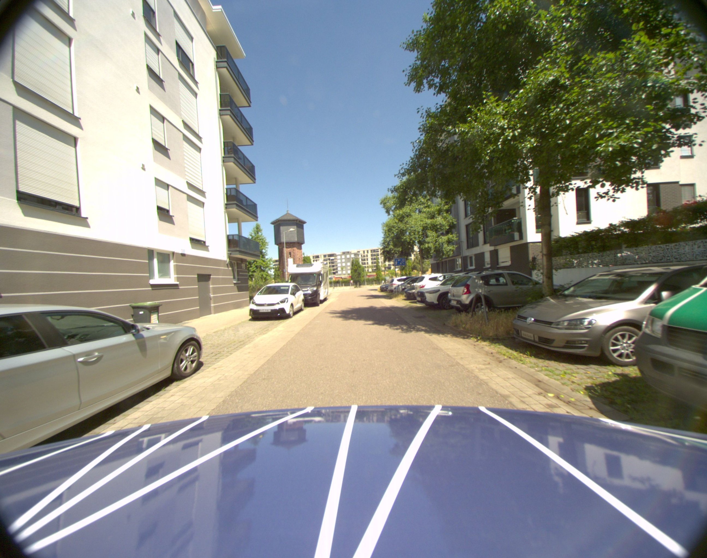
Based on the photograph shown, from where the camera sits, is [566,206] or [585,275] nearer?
[585,275]

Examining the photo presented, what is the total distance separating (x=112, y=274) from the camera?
778cm

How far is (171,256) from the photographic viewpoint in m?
10.5

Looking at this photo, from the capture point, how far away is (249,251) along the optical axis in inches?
693

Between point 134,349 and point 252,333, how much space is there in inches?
205

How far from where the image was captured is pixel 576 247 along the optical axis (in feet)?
39.6

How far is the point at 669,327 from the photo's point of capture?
7.92 feet

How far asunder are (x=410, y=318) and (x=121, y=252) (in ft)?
34.2

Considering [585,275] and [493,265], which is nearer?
[585,275]

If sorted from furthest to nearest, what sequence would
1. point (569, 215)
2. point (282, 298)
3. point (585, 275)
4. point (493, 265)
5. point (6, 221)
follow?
point (493, 265) → point (569, 215) → point (585, 275) → point (282, 298) → point (6, 221)

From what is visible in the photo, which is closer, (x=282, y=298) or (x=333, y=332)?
(x=333, y=332)

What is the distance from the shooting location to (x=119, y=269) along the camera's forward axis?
802 centimetres

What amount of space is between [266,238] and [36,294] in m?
24.5

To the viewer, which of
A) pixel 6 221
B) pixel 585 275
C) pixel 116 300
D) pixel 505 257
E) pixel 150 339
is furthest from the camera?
pixel 505 257

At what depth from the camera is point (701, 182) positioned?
14.6 m

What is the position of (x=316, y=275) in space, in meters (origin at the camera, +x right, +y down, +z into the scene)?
(-2.49, -0.38, 15.94)

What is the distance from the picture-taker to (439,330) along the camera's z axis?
782 cm

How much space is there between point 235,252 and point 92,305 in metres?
8.12

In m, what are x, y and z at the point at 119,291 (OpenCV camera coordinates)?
(-7.57, 0.31, 7.98)

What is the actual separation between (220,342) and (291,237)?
172 ft

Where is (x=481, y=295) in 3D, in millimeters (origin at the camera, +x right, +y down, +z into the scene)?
(4312, 472, 8441)

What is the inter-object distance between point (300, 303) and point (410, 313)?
5442 millimetres

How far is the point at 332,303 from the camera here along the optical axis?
689 inches
